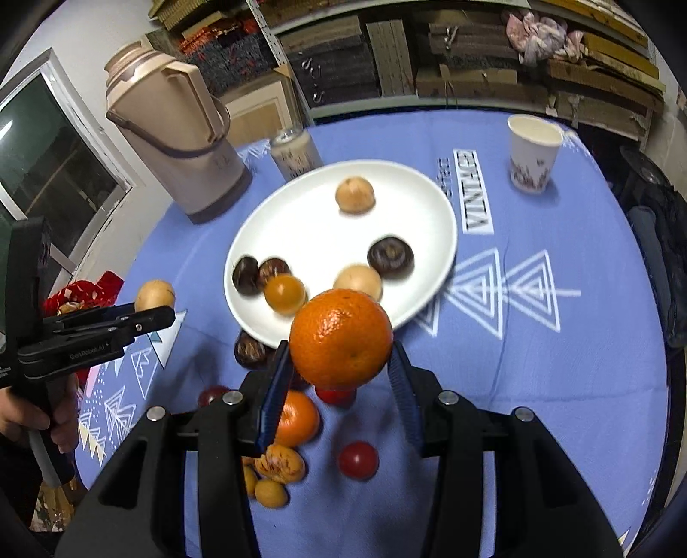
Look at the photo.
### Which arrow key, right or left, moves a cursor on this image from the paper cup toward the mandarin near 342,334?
left

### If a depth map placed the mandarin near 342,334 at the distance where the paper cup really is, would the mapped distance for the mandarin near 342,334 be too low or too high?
too high

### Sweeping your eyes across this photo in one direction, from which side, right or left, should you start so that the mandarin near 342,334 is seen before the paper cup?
left

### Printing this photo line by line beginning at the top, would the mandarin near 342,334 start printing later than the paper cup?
yes

